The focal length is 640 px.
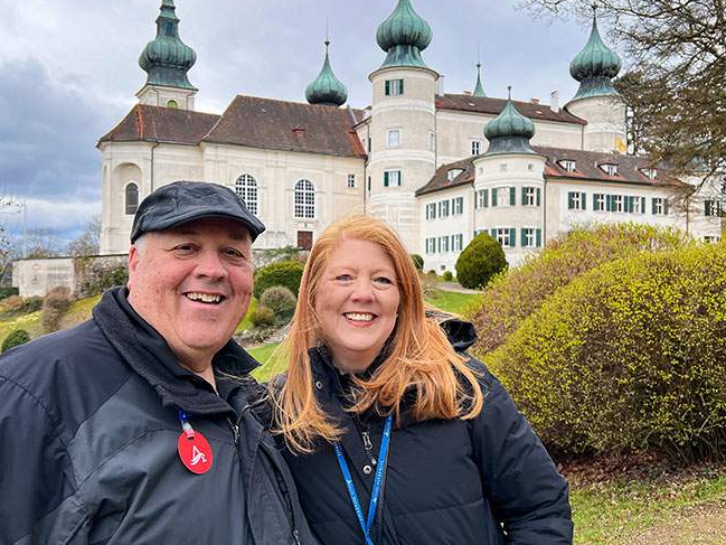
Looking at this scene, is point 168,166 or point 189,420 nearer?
point 189,420

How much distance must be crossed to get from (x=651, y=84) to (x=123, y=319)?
15183 mm

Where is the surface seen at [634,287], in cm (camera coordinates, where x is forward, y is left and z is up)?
(633, -269, -14)

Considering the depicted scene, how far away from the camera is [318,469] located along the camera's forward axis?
240 cm

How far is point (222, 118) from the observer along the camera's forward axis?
54.3 metres

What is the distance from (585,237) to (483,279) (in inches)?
887

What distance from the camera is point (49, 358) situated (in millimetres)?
1782

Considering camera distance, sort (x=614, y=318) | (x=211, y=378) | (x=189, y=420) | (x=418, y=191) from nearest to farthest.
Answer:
1. (x=189, y=420)
2. (x=211, y=378)
3. (x=614, y=318)
4. (x=418, y=191)

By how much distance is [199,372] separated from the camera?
7.51 ft

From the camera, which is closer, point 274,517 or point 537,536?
point 274,517

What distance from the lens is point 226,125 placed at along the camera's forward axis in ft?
175

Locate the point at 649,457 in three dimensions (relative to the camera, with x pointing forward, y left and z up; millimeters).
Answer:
(7493, -3346, -2158)

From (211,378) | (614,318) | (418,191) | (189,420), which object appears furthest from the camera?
(418,191)

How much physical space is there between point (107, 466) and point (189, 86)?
7096cm

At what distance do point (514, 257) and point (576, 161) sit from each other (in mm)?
9993

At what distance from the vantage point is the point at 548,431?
23.8 ft

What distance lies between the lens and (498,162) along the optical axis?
43.9m

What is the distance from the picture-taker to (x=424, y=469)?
2356 millimetres

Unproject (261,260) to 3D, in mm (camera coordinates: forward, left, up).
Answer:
(42804, 6878, 833)

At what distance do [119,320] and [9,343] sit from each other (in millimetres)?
32589

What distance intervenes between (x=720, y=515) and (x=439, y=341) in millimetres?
4495

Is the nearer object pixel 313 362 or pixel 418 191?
pixel 313 362

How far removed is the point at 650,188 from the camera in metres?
47.9
